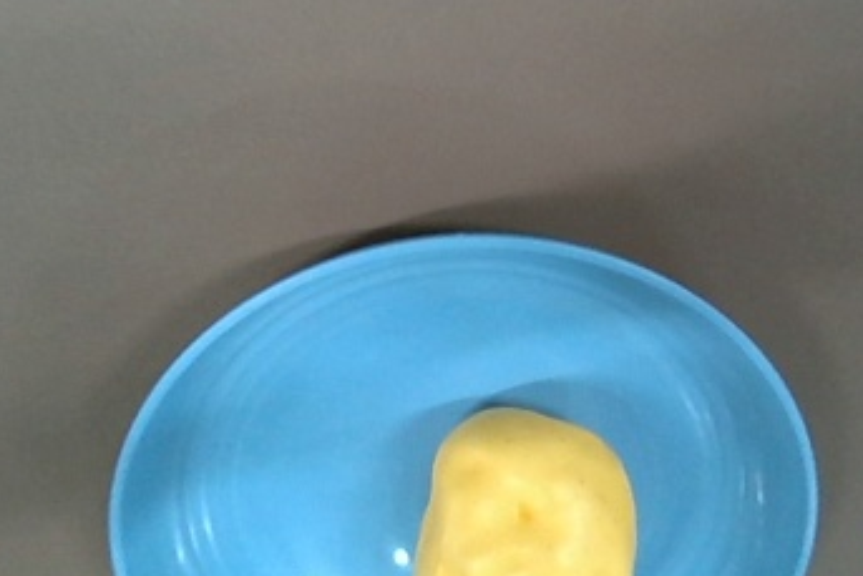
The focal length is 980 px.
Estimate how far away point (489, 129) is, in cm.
24.9
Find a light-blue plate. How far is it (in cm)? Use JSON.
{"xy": [272, 484], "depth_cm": 28.2}
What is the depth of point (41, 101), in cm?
23.8
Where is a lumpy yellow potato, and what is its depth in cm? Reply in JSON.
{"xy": [529, 534], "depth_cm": 24.8}
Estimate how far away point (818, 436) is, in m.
0.296
